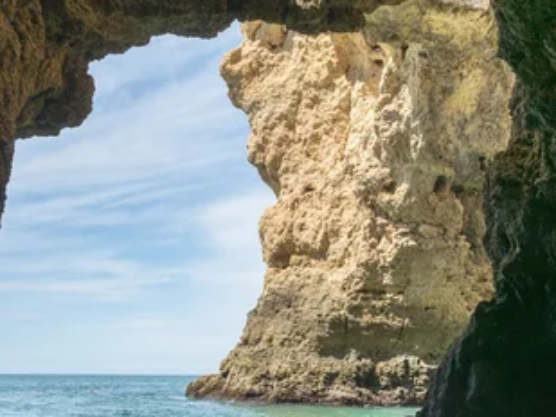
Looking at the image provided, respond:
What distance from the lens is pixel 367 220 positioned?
29103 mm

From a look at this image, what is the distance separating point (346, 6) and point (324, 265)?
16226 mm

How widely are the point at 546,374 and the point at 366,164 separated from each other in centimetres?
2107

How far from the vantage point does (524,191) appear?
8.79 meters

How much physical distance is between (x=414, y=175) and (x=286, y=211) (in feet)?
20.6

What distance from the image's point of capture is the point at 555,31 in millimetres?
6947

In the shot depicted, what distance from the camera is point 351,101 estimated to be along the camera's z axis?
107 ft

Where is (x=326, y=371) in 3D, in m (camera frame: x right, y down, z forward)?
(1.46, 4.92, 28.12)

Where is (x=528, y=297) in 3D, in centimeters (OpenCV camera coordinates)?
(237, 85, 893)

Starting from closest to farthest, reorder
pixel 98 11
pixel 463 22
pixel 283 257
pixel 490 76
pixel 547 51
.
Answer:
pixel 547 51
pixel 98 11
pixel 463 22
pixel 490 76
pixel 283 257

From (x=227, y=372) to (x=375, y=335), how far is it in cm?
608

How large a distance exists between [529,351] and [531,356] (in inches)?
2.2

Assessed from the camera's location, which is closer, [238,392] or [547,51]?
[547,51]

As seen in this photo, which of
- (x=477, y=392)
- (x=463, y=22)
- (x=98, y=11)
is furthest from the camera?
(x=463, y=22)

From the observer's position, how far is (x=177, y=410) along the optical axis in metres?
25.5

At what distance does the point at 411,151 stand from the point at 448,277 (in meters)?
4.00

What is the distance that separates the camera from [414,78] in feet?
90.0

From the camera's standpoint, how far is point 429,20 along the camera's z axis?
22.0 m

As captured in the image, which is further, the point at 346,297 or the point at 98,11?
the point at 346,297

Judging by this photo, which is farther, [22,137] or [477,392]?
[22,137]

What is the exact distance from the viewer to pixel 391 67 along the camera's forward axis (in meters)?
28.4

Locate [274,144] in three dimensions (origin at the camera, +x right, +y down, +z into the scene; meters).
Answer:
(-0.14, -2.34, 34.36)

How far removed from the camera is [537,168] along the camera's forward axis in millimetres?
8680
